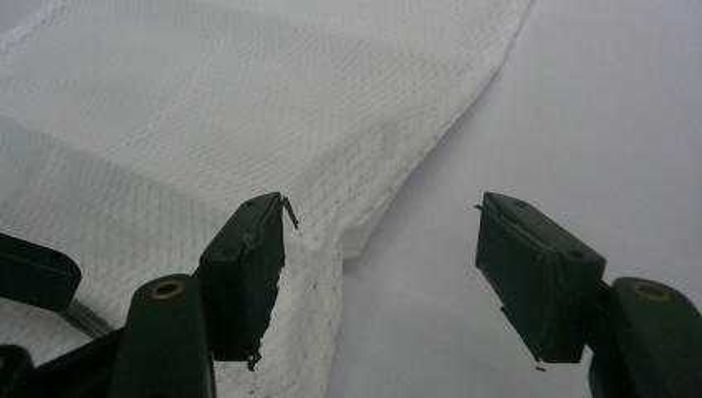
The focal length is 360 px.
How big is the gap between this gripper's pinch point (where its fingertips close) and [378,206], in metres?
0.062

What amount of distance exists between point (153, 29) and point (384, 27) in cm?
18.8

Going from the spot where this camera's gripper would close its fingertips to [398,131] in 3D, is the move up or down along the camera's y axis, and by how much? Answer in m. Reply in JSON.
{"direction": "up", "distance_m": 0.042}

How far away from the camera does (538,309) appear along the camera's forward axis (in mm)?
75

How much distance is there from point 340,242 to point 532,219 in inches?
3.98

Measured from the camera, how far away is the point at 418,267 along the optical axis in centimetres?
16.8

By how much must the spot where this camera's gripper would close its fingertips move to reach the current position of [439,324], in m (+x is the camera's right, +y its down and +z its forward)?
(0.030, 0.048, 0.042)

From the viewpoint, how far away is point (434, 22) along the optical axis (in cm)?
25.2

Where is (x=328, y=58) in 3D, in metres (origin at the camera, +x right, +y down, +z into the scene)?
(-0.015, -0.095, 0.246)

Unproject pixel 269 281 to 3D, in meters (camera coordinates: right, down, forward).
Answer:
(-0.020, 0.020, 0.087)

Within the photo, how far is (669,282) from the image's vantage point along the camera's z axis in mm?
152

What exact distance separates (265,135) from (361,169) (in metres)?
0.071

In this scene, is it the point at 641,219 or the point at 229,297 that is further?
the point at 641,219

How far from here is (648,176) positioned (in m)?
0.177

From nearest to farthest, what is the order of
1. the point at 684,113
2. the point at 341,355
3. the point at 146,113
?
the point at 341,355 < the point at 684,113 < the point at 146,113

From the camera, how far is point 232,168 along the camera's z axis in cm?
20.8

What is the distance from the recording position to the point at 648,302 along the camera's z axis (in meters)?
0.063

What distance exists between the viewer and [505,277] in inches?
3.46

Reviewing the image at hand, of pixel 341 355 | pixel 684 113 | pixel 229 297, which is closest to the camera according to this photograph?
pixel 229 297

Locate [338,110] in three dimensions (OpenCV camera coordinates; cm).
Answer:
(-0.7, -5.4, 22.2)

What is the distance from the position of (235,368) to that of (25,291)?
8.3 centimetres

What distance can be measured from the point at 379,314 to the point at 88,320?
139 millimetres

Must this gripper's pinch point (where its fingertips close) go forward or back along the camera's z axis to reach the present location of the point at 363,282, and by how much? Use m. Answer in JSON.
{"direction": "forward", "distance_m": 0.055}

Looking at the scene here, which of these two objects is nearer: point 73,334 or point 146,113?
point 73,334

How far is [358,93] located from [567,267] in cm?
18.1

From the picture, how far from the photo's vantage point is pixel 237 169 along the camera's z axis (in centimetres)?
20.7

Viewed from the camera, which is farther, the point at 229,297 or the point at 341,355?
the point at 341,355
